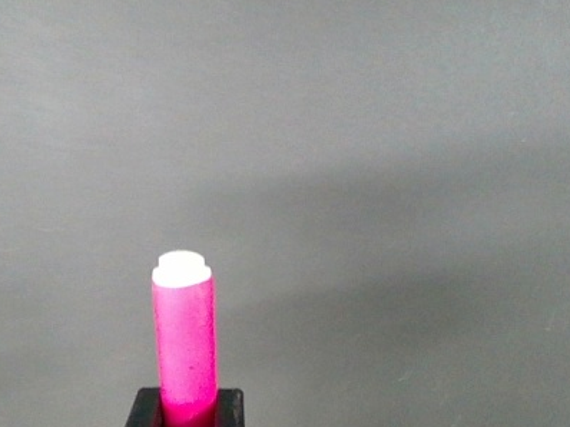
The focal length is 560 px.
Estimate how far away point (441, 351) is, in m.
0.327
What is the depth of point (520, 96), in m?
0.297
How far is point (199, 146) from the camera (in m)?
0.300
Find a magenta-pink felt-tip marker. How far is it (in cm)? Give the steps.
Pixel: (182, 278)
Opposite edges: (163, 412), (213, 411)
Size in pixels = √((213 − 163)² + (412 − 411)²) = 50 px
Real size ≈ 1.3 cm
Depth = focal length × real size / size in pixels = 560 × 1.3 / 50 = 14.6 cm
